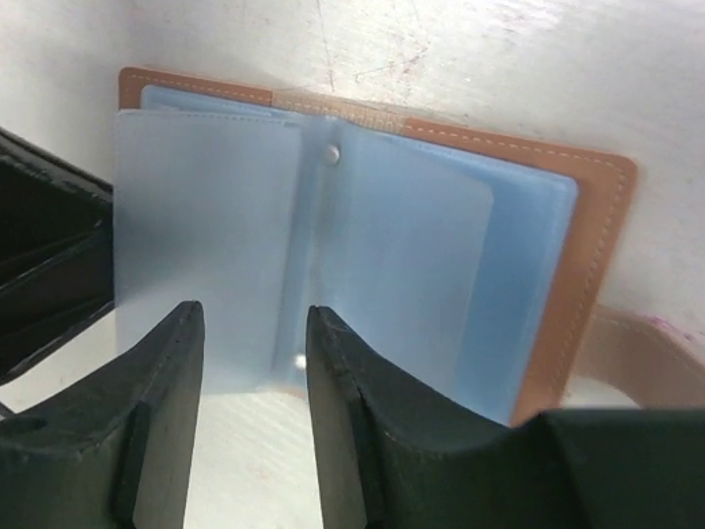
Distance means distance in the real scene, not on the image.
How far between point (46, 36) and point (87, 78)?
0.078ft

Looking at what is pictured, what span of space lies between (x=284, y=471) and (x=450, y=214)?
0.123m

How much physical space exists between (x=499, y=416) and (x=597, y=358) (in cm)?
3.3

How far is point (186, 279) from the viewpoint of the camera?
174 mm

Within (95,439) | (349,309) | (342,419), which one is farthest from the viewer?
(349,309)

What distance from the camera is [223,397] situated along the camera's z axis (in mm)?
229

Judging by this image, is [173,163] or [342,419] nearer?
[342,419]

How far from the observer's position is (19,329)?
14.6 centimetres

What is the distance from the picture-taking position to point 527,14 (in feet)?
0.500

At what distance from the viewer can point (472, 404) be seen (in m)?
0.189

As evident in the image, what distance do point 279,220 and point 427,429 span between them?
0.115 metres

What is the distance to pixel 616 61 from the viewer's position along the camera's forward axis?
5.92 inches

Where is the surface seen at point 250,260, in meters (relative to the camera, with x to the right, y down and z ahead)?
(-0.032, -0.001, 0.180)

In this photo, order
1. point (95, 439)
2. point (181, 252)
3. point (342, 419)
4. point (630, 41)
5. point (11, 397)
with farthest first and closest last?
point (11, 397), point (181, 252), point (630, 41), point (342, 419), point (95, 439)

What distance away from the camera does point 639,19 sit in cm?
14.6

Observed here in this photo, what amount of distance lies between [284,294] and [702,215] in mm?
115

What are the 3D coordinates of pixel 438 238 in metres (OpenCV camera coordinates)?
(0.024, -0.008, 0.177)

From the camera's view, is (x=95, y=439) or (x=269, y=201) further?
(x=269, y=201)

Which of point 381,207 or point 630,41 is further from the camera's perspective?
point 381,207

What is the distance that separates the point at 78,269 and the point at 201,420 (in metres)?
0.104

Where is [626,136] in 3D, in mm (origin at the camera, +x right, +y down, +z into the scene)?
(67, -32, 155)

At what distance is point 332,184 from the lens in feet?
0.597

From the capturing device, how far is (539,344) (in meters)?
0.178
